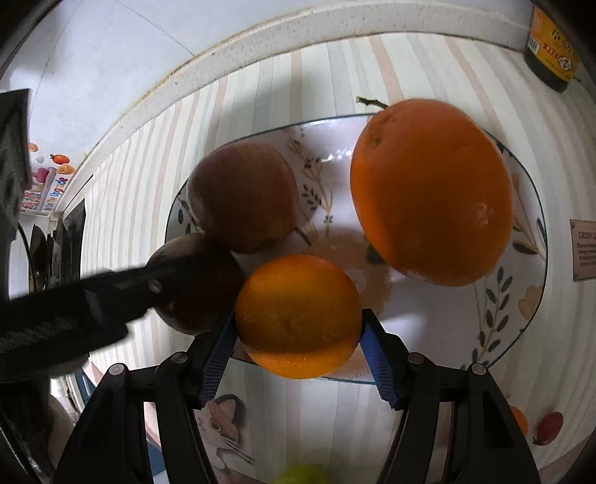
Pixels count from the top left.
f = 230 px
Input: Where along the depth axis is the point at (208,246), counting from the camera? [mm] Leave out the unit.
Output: 127
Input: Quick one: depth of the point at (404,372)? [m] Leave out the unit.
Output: 0.07
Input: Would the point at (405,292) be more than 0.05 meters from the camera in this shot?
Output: Yes.
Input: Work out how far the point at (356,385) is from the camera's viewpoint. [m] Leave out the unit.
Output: 0.14
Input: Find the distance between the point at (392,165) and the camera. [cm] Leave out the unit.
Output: 7
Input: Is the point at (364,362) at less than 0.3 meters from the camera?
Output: Yes.
